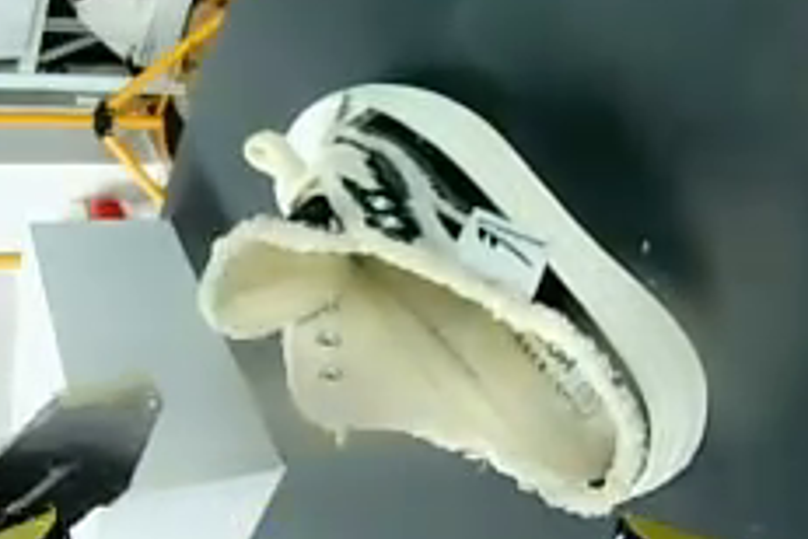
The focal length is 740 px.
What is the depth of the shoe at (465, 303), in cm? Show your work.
Physical size: about 12.7 cm
Endpoints: (336, 438), (562, 203)
Apparent size = sqrt((562 - 336)^2 + (438 - 203)^2) = 326 px
Depth = focal length * physical size / apparent size = 740 * 12.7 / 326 = 28.8 cm
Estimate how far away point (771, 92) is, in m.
0.220
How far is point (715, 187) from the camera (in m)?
0.243
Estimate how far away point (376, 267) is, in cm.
30.8
